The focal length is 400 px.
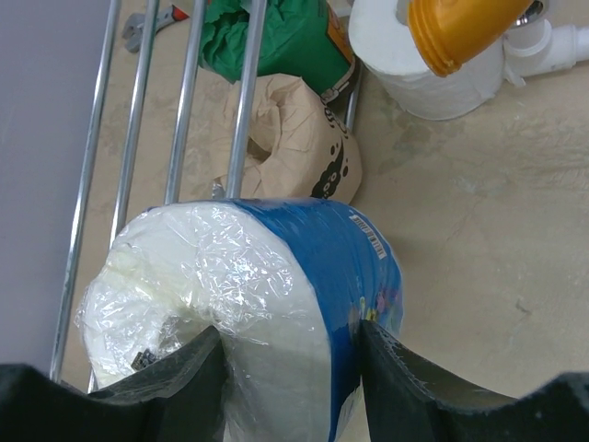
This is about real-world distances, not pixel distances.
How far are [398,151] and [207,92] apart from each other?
0.299 metres

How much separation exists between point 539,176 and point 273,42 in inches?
9.60

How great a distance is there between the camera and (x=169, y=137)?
1.933ft

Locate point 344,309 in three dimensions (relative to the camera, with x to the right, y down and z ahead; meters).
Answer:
(0.016, 0.028, 0.126)

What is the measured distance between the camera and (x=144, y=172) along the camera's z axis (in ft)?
2.005

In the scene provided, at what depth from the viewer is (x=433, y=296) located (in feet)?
1.182

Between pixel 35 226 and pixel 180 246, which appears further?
pixel 35 226

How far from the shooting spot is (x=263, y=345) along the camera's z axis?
4.68 inches

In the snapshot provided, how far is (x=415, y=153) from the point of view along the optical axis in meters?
0.388

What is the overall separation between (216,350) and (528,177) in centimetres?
32.3

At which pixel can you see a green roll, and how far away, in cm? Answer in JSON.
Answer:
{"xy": [283, 41], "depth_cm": 31.1}

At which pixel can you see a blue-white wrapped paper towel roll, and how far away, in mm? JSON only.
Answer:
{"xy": [274, 281], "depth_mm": 119}

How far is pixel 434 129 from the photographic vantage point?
14.98 inches

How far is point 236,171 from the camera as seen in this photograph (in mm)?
252

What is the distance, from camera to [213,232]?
130mm

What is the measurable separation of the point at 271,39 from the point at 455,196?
0.210m

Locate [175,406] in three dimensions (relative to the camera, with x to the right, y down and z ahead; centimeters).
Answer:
(-2.2, 3.4, 7.2)

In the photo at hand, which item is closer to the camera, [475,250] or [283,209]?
[283,209]

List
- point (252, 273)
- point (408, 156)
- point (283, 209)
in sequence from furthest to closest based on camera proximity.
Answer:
point (408, 156), point (283, 209), point (252, 273)
